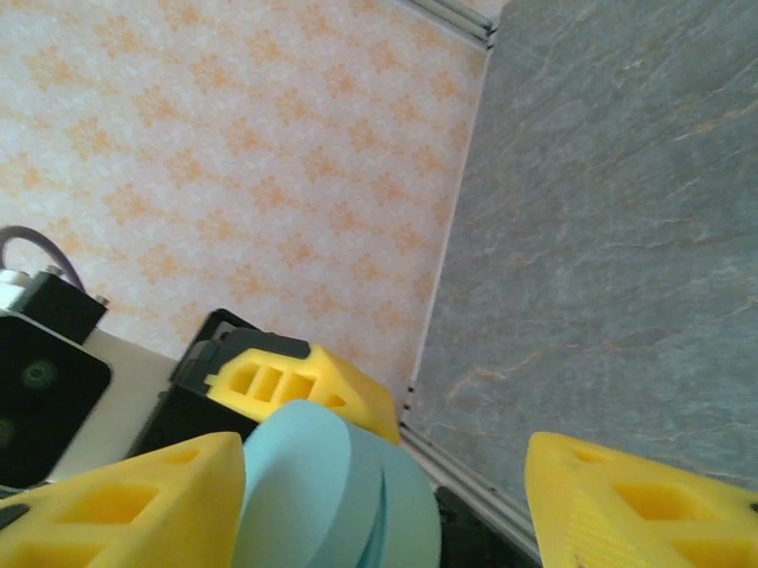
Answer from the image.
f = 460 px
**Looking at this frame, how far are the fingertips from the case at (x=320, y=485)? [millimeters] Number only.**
14

